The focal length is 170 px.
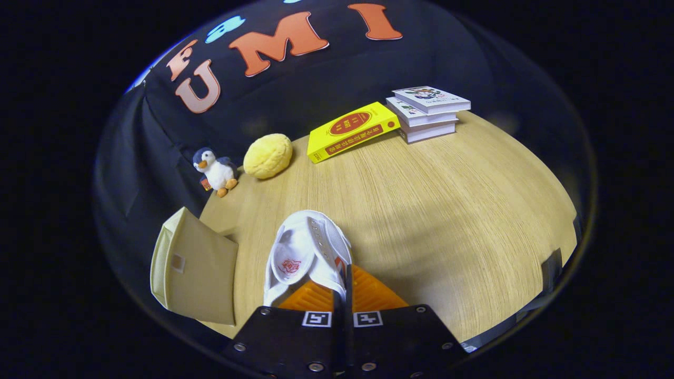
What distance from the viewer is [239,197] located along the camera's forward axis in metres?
0.50

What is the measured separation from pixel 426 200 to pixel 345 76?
1.890 ft

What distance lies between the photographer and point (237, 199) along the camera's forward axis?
49.6 cm

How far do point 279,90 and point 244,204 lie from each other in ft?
1.65

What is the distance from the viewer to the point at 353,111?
1.685 ft

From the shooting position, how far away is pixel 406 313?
0.211 ft

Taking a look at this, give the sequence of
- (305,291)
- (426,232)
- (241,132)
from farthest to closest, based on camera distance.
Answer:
(241,132) → (426,232) → (305,291)

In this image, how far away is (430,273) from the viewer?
193 millimetres

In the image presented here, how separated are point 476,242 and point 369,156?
31.3 centimetres

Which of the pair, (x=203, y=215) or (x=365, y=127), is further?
(x=203, y=215)

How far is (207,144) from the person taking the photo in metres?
0.67

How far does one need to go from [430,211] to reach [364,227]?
115mm

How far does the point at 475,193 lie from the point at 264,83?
2.542ft

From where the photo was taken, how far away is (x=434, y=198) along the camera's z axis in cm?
26.9

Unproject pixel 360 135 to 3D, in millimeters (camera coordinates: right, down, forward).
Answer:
(46, -178, 416)

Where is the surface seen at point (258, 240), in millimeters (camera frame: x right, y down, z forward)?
(-186, 113, 342)

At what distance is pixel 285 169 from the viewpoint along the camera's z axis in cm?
50.0

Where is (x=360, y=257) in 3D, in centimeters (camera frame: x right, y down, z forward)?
(2.8, 10.7, 24.8)

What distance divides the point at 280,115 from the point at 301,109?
91mm

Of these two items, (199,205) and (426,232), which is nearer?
(426,232)

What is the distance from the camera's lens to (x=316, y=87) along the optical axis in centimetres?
52.3

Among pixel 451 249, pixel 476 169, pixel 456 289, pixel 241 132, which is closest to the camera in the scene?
pixel 456 289
